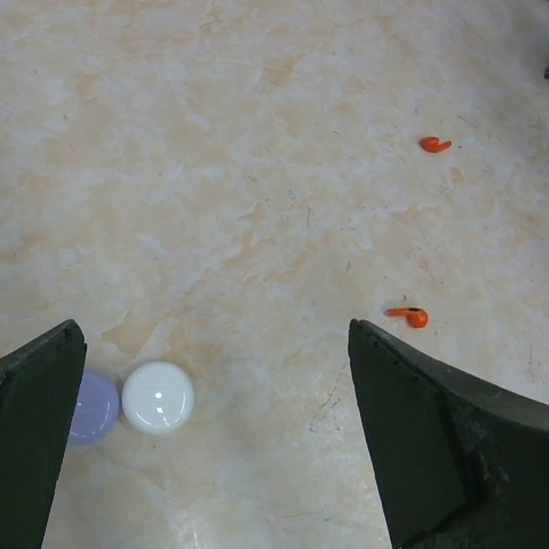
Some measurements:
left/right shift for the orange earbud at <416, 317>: 6.3 inches right
